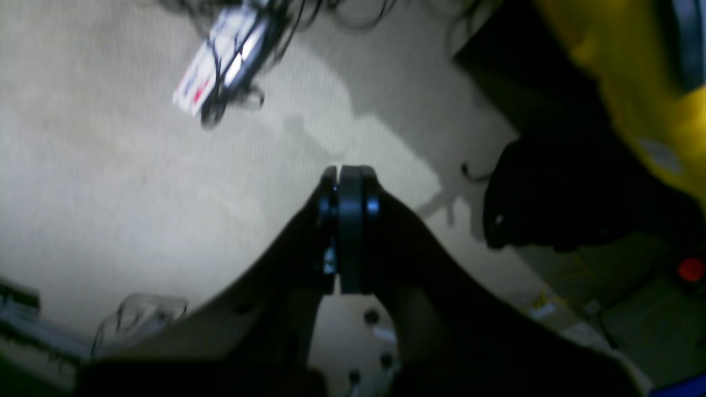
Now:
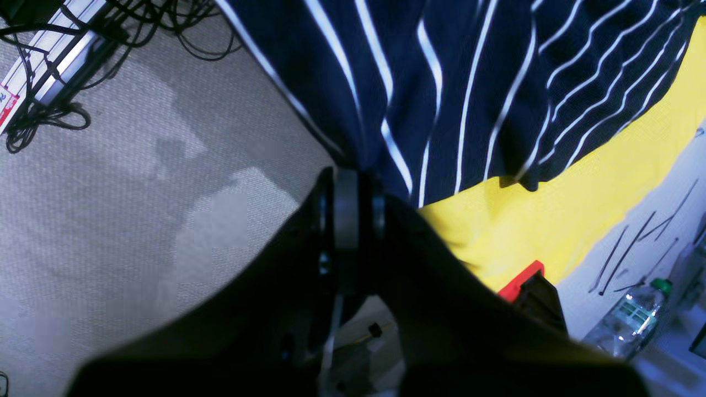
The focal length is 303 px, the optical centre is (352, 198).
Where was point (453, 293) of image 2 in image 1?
on the gripper
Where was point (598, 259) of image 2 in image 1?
out of view
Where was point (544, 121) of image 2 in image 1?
out of view
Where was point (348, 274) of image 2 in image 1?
on the gripper
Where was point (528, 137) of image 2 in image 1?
out of view
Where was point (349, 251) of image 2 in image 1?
on the gripper
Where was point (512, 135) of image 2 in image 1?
out of view
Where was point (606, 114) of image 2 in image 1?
out of view
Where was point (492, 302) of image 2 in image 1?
on the gripper
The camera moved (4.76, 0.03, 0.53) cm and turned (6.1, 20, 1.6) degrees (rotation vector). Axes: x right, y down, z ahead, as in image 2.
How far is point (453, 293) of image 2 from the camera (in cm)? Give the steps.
In image 1: it moves with the camera, so can't triangulate
Depth ≈ 6.3 cm
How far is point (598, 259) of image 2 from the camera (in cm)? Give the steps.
In image 1: out of view, so can't triangulate
Depth ≈ 42.8 cm
